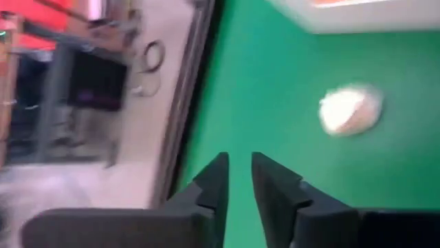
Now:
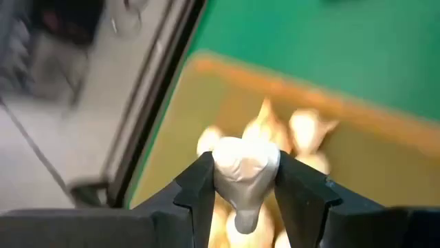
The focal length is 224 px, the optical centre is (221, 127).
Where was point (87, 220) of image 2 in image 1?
on the gripper
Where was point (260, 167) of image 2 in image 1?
moved
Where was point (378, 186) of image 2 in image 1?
out of view
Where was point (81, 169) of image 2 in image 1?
hidden
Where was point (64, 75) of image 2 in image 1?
[102, 135]
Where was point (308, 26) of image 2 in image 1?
out of view
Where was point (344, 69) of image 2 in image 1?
out of view
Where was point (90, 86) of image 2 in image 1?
[125, 144]
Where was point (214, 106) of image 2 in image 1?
out of view
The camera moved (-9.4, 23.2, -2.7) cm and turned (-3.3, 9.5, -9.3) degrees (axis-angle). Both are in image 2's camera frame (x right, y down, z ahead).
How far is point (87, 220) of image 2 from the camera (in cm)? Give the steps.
Same point in image 1: it moves with the camera, so can't triangulate
Depth ≈ 3.4 cm
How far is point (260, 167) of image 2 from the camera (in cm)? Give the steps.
Same point in image 1: it moved, so can't triangulate
Depth ≈ 9.0 cm
